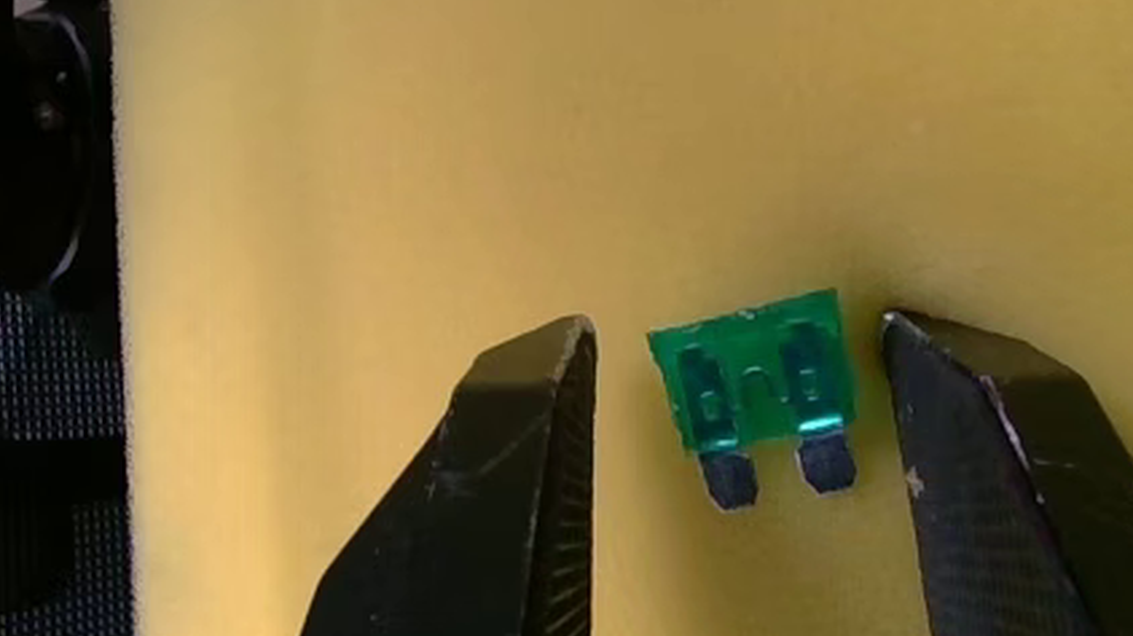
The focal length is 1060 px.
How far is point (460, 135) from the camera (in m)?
0.125
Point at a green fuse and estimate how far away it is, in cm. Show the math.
Pixel: (753, 374)
Endpoints: (678, 427), (853, 385)
Size in the image = √((853 - 678)² + (427 - 385)²) = 180 px
Physical size ≈ 1.6 cm
Distance = focal length · physical size / size in the image = 1060 · 1.6 / 180 = 9.4 cm
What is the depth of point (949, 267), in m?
0.089
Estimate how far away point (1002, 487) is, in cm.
7.0
